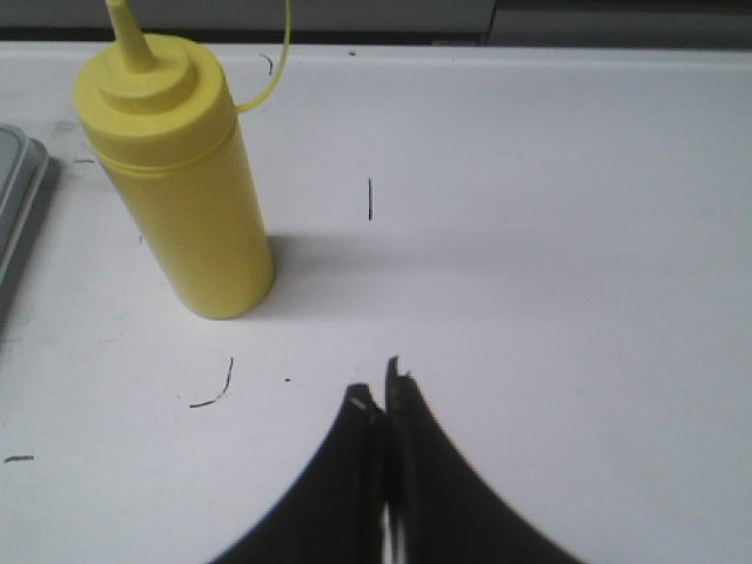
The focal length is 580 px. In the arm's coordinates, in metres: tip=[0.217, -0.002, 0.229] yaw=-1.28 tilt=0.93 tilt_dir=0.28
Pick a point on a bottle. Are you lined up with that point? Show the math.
Bottle: at (158, 112)
Where the gripper would land, going straight down: (386, 562)
Offset right in the picture ≈ -0.087 m
Offset up in the picture ≈ 0.144 m
Picture right, in the arm's axes = (cos(yaw), sin(yaw)) = (cos(-1.28), sin(-1.28)) = (0.287, -0.958)
Picture up, in the arm's axes = (-sin(yaw), cos(yaw)) = (0.958, 0.287)
Move = offset right × picture right + offset up × picture up = -0.087 × (0.287, -0.958) + 0.144 × (0.958, 0.287) = (0.113, 0.125) m
New position = tip + move = (0.217, -0.002) + (0.113, 0.125) = (0.330, 0.123) m
Distance to move = √(0.113² + 0.125²) = 0.169 m
Lined up (within 0.02 m)? 0.169 ≥ 0.02, so no
